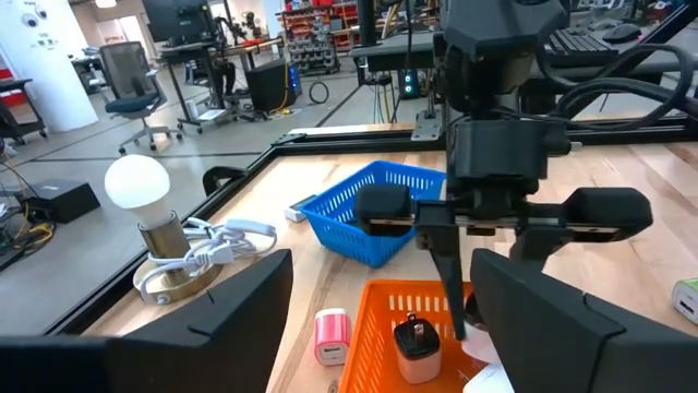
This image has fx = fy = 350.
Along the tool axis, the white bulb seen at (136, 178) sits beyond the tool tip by 23.5 centimeters.
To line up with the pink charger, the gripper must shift left.
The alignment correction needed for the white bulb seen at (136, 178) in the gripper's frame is 22.4 centimeters left and 4.3 centimeters down.
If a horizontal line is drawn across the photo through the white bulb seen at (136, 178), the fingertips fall below it.
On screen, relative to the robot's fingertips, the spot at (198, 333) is lower.
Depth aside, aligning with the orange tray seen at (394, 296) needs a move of 2.2 centimeters right and 10.8 centimeters down.
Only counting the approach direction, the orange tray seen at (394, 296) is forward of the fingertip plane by 13.6 centimeters.
